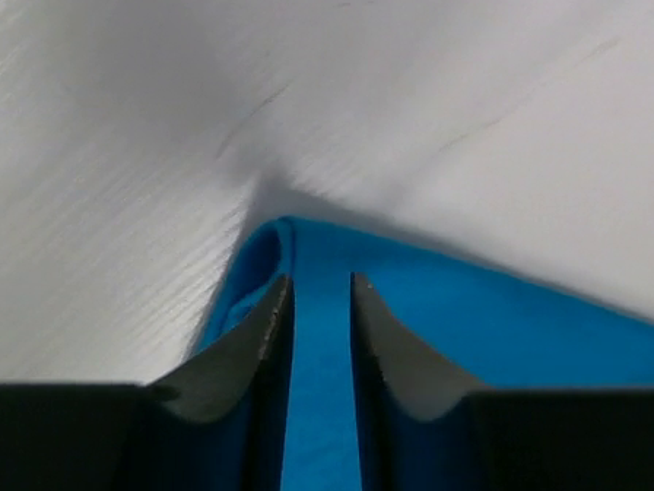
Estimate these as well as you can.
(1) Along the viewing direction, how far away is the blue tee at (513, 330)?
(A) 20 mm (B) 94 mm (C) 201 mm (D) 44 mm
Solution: (C) 201 mm
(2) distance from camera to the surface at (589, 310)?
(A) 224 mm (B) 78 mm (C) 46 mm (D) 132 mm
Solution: (A) 224 mm
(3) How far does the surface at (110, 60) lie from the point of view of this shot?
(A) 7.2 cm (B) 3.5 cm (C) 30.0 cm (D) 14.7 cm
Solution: (D) 14.7 cm
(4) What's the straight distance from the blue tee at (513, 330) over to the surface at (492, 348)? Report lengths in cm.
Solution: 1.0 cm
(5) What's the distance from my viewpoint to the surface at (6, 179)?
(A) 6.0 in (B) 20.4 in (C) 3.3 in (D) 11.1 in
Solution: (A) 6.0 in
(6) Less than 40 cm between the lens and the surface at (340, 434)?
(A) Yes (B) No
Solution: (A) Yes
